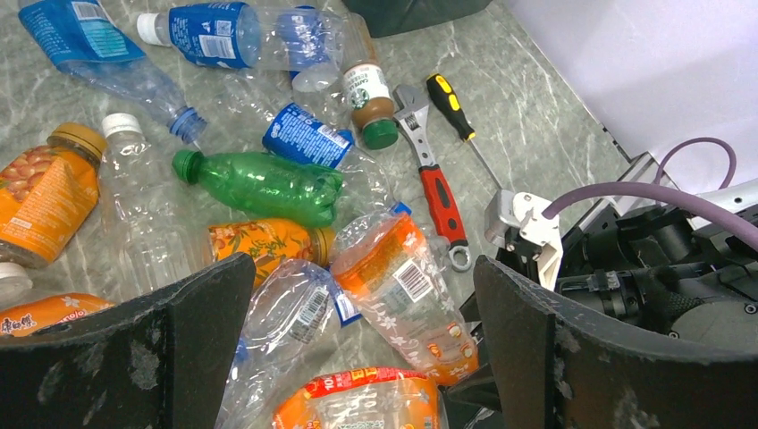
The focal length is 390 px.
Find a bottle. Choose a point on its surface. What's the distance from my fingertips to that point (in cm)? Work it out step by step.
Where the fingertips would meet: pixel (362, 262), depth ≈ 14.9 cm
Bottle: pixel (366, 91), depth ≈ 44.3 cm
Forward = object depth - fingertip depth = 44.3 - 14.9 = 29.4 cm
Right of the fingertips ≈ -0.7 cm
Down from the fingertips ≈ -16.2 cm
Distance = √(forward² + right² + down²) = √(29.4² + (-0.7)² + (-16.2)²) = 33.6 cm
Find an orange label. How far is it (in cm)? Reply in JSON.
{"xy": [48, 179], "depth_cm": 28.8}
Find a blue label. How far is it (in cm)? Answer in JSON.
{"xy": [71, 30], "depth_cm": 35.0}
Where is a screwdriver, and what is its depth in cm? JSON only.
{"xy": [443, 96], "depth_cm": 51.9}
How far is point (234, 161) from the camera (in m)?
0.36
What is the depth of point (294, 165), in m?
0.37
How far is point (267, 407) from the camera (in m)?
0.30
